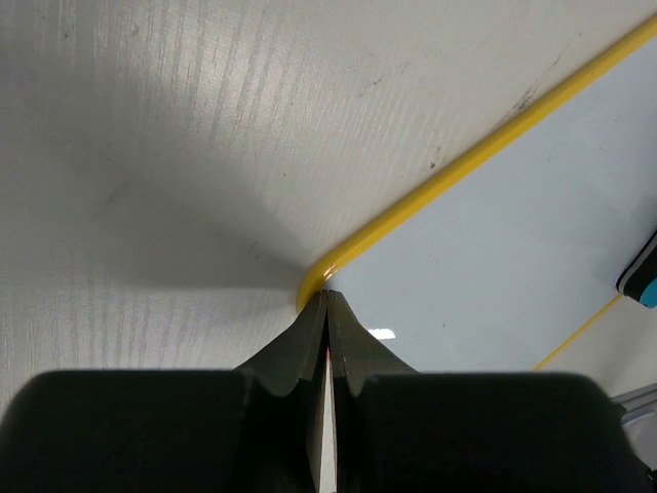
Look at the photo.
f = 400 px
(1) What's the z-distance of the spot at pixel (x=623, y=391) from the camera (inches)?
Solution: 18.9
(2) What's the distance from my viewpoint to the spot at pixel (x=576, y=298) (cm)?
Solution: 27.0
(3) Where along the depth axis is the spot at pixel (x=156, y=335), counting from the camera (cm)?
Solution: 12.9
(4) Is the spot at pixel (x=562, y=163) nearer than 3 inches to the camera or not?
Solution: no
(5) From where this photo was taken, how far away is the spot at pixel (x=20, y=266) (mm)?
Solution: 101
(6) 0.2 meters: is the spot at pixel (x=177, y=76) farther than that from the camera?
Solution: no
